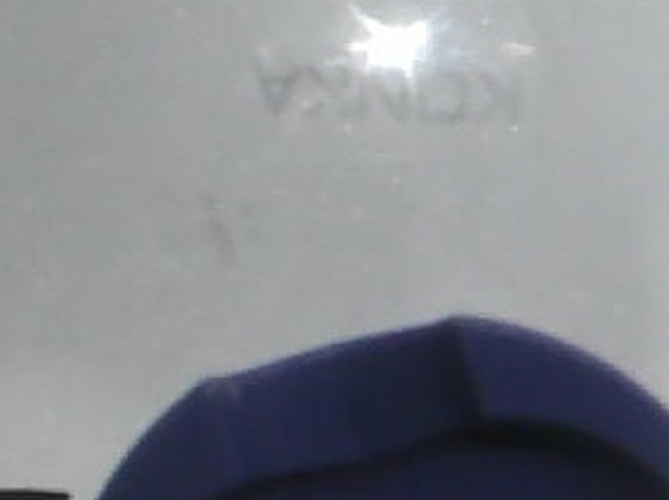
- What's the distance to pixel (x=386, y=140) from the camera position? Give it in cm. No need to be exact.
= 15
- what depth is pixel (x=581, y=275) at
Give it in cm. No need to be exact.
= 16
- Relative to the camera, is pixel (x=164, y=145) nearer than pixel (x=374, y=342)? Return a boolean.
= false
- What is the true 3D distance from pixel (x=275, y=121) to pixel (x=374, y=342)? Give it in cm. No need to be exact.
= 6
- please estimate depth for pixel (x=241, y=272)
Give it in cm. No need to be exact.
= 16
